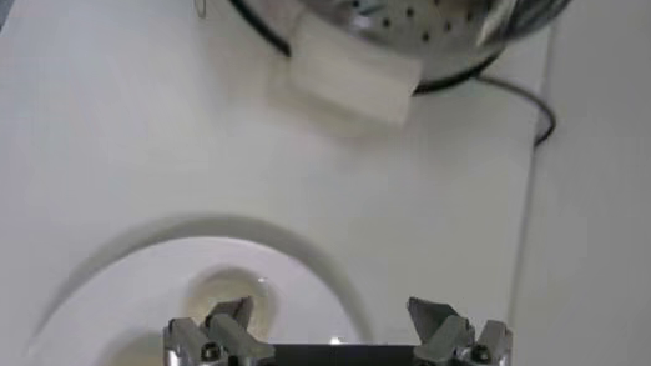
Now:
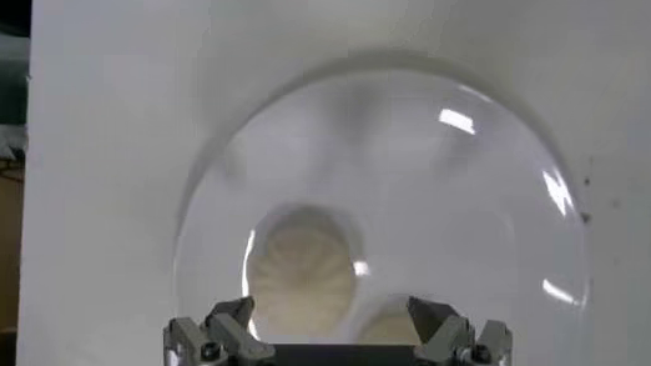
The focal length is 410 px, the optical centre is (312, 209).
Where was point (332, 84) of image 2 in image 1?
[205, 232]
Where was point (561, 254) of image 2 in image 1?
out of view
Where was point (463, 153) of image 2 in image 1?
[303, 300]
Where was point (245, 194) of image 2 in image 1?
[112, 315]
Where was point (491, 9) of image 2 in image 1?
[337, 194]
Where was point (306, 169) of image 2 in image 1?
[171, 299]
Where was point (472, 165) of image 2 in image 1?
[309, 311]
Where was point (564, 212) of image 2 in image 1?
hidden
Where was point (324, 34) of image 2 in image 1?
[206, 192]
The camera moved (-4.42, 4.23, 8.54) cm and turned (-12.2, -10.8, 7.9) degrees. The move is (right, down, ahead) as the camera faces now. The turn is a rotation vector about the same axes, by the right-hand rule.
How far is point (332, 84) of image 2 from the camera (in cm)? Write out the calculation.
In image 1: (205, 232)
Lens distortion: small
Corrected for the turn = (205, 232) rotated by (12.2, 10.8, -7.9) degrees = (282, 154)
Parallax in y = 154 − 84 = 70 px
Pixels from centre = 154 − 209 = -55 px
Depth = (focal length × move down − pixels from centre × move ahead) / parallax = (410 × 4.23 − (-55) × 8.54) / 70 = (1734.3 − (-469.7)) / 70 = 2204 / 70 = 31.5 cm
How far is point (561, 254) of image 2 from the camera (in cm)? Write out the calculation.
In image 1: out of view, so can't triangulate
Estimated depth ≈ 33.0 cm
